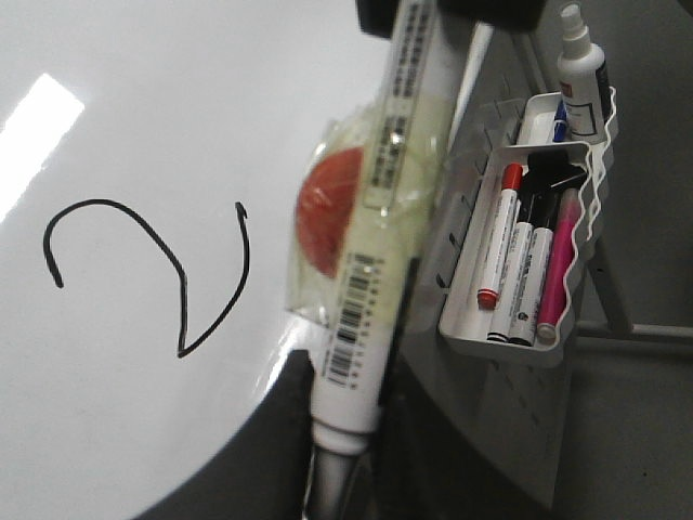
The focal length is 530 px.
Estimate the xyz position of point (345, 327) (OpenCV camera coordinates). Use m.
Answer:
(0.000, 0.016, 0.094)

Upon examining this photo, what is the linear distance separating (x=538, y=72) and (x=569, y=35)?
0.388ft

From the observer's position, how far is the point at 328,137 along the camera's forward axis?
11.6cm

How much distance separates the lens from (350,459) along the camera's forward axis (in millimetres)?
96

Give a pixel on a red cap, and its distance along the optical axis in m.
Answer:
(510, 177), 0.469 m

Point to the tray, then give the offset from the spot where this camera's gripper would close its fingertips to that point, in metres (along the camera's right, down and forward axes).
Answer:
(467, 315), offset (0.092, 0.026, 0.291)

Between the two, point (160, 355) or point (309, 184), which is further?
point (160, 355)

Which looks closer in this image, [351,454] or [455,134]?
[351,454]

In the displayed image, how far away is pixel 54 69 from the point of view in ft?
0.853

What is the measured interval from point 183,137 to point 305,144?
0.204 ft

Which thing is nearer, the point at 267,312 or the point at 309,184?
the point at 309,184

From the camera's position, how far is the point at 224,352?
9.09 inches

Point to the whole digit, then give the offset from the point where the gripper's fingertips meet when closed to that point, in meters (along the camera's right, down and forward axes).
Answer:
(183, 298), offset (-0.071, -0.007, 0.119)

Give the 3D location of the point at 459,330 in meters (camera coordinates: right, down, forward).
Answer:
(0.084, 0.069, 0.399)

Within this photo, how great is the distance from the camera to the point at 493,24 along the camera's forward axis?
0.093 meters

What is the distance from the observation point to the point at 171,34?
288 mm

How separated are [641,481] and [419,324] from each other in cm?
72.0

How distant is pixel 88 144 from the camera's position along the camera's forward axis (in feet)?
0.821

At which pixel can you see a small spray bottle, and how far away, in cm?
(580, 60), 46.5 cm

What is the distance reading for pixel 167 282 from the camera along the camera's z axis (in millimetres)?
236

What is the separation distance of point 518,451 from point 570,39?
0.383 metres
